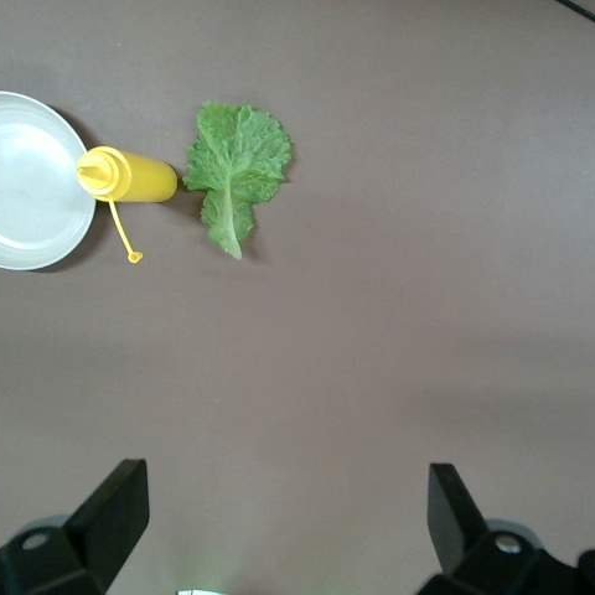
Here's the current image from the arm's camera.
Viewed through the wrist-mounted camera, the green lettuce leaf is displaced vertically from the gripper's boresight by 0.178 m up.
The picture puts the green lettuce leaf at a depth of 0.538 m.
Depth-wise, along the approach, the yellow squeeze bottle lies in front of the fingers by 0.275 m.
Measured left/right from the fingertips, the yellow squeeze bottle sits 0.168 m left.
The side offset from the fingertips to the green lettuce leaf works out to 0.080 m left.
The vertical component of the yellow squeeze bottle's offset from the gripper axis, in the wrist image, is 0.137 m up.
